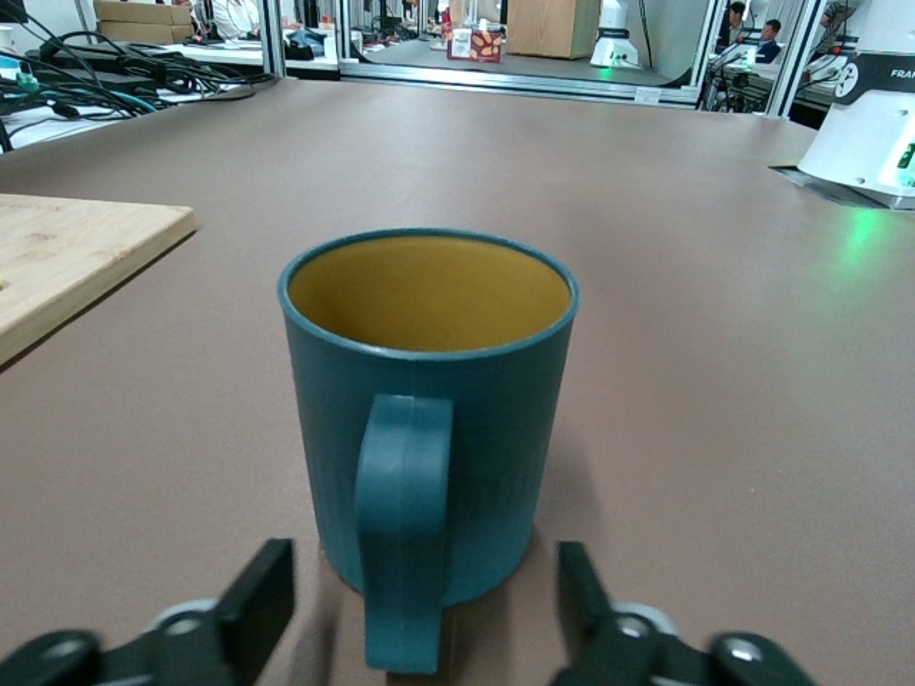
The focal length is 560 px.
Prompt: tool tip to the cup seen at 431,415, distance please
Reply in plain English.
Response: The Euclidean distance from the gripper fingertips to the cup seen at 431,415 is 2.5 inches.

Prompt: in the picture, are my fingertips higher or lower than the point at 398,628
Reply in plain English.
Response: The fingertips are higher in the picture.

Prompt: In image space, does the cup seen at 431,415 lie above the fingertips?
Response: Yes.

